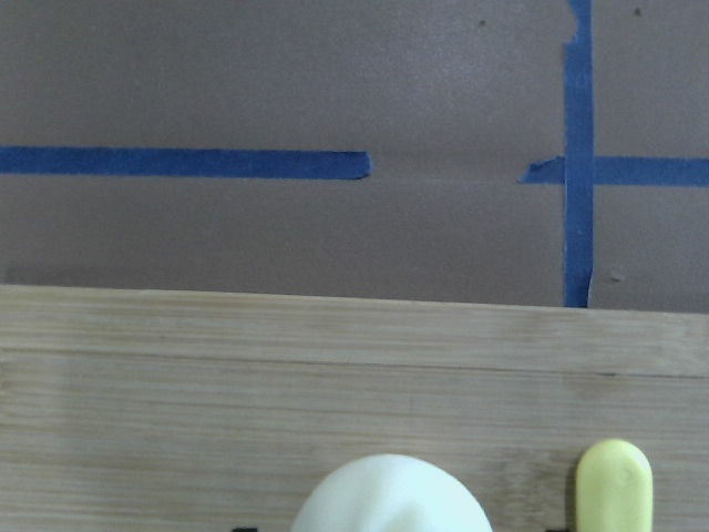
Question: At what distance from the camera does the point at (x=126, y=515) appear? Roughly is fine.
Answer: 15 cm

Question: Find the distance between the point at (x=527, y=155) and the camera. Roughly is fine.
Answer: 17 cm

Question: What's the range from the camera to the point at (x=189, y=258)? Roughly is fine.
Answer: 17 cm

